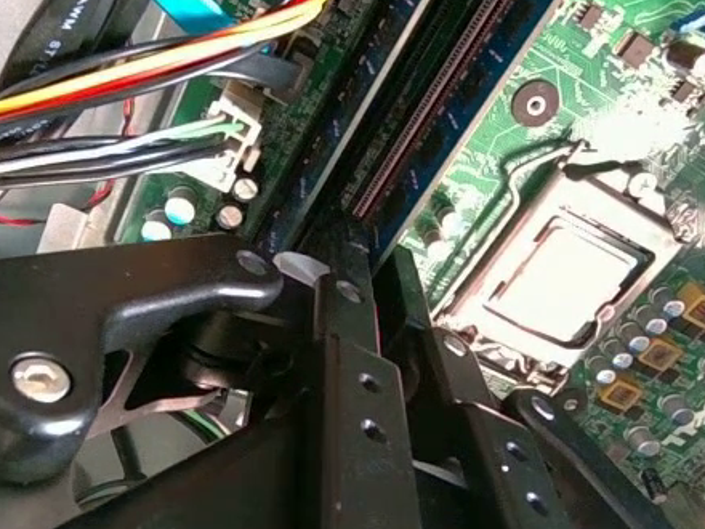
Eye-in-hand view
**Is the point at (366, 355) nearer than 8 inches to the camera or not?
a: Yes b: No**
a

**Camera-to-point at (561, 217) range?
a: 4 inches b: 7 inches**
b

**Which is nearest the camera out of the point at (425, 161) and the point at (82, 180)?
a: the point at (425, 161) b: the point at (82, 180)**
b

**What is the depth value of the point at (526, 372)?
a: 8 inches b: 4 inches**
a

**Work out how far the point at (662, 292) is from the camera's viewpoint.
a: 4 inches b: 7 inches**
b

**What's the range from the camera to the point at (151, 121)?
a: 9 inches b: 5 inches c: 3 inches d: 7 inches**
d

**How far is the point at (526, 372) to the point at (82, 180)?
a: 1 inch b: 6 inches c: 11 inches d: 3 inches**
b

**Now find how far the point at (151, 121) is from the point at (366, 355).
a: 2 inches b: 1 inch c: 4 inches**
c

